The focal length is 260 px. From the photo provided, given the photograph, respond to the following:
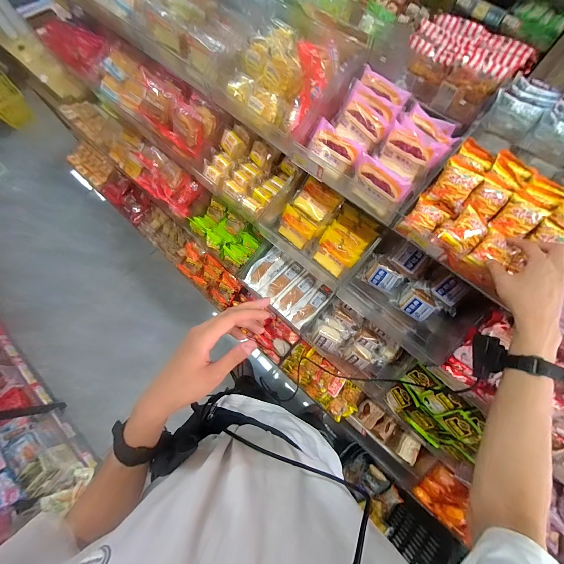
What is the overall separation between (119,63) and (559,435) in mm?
1693

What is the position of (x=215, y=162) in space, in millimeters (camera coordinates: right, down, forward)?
(-221, -396, 863)

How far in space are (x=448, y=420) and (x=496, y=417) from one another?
0.498 meters

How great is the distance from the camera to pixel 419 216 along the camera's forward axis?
0.559 meters

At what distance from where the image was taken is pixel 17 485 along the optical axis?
4.001ft

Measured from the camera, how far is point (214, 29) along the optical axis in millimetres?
763

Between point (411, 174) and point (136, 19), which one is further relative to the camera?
point (136, 19)

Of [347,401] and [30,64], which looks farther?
[30,64]

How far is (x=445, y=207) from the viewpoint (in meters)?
0.567

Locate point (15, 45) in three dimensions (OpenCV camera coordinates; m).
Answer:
(-1.454, -1.288, 1.415)

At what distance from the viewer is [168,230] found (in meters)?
1.198

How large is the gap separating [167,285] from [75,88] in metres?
1.228

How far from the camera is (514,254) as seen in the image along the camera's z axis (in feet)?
1.668

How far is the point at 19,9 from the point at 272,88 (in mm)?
1691

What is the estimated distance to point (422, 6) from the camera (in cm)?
182.7

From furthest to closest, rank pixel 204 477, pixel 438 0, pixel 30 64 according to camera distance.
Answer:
1. pixel 438 0
2. pixel 30 64
3. pixel 204 477

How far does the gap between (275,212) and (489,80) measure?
571mm

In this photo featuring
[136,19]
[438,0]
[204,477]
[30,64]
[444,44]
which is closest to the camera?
[204,477]

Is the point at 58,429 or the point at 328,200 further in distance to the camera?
the point at 58,429

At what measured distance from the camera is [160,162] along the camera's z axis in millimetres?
1027

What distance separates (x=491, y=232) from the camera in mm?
515

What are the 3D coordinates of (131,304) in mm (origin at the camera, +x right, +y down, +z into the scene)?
(-1119, 167, 1934)

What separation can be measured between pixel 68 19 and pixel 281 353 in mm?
1604
